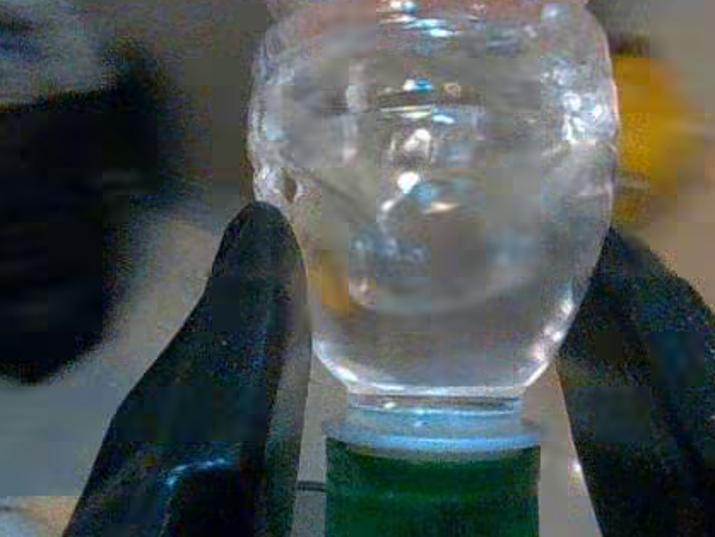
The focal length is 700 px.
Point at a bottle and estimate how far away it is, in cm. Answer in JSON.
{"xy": [435, 125], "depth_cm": 8.6}
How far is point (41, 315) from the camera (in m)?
0.92
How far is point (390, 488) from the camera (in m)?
0.08
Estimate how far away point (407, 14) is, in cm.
8.8
